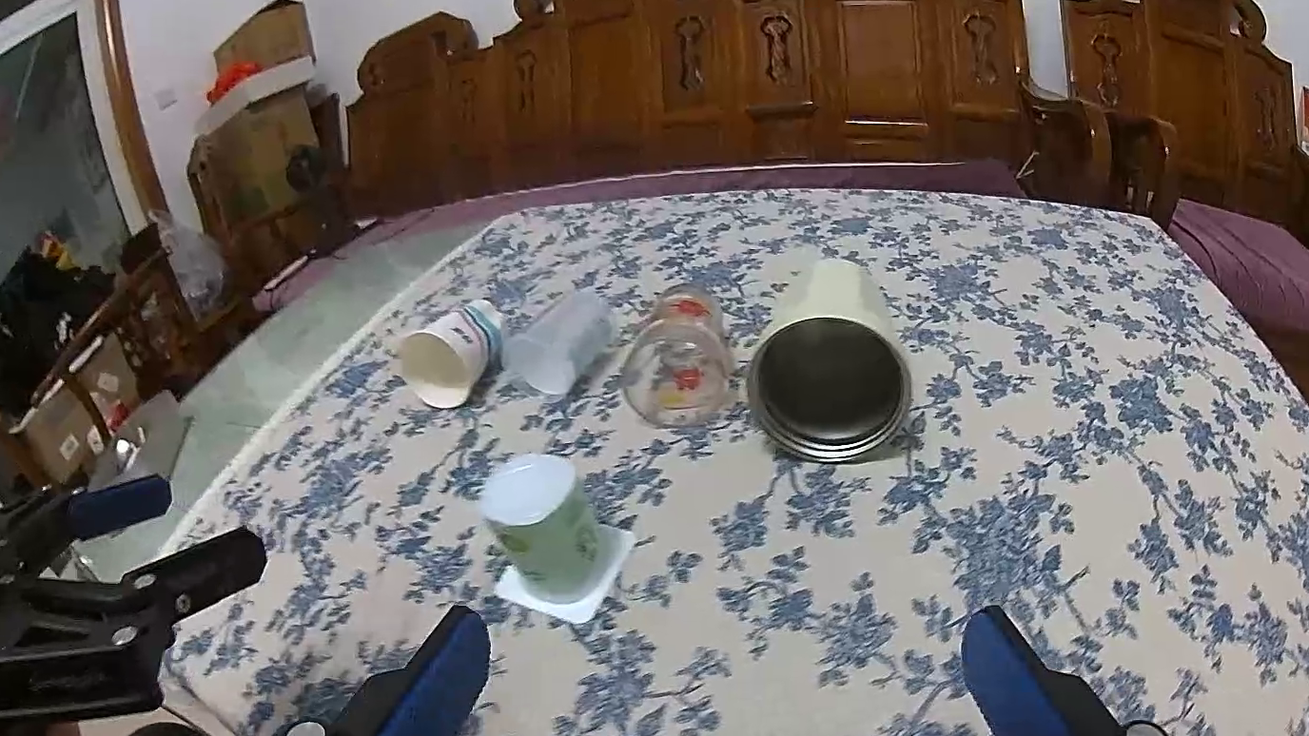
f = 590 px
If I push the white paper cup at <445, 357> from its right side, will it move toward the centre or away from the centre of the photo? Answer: Away from the centre.
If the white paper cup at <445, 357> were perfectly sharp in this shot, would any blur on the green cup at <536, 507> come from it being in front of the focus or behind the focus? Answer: In front of the focus.
